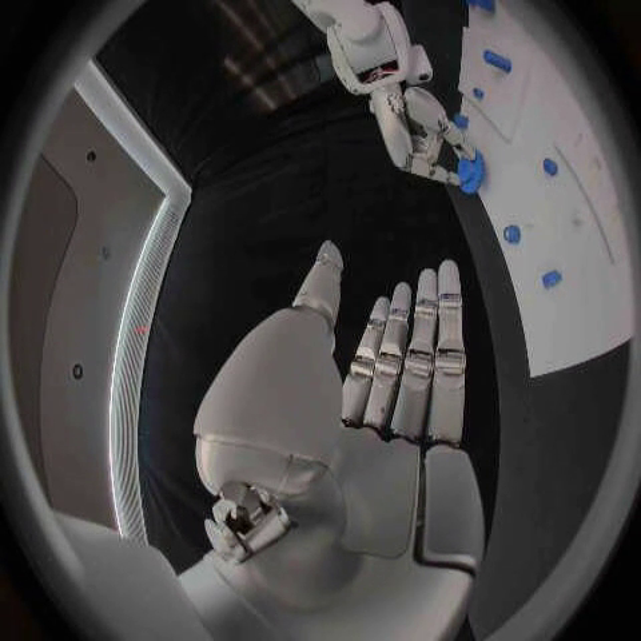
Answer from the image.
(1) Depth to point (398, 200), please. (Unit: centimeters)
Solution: 70.8 centimeters
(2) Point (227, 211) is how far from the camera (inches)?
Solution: 41.5 inches
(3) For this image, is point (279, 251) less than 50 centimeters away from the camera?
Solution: no
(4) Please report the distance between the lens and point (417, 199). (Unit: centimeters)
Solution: 68.5 centimeters
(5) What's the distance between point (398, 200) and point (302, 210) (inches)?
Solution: 18.1 inches
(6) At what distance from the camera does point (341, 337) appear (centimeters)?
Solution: 60.8 centimeters
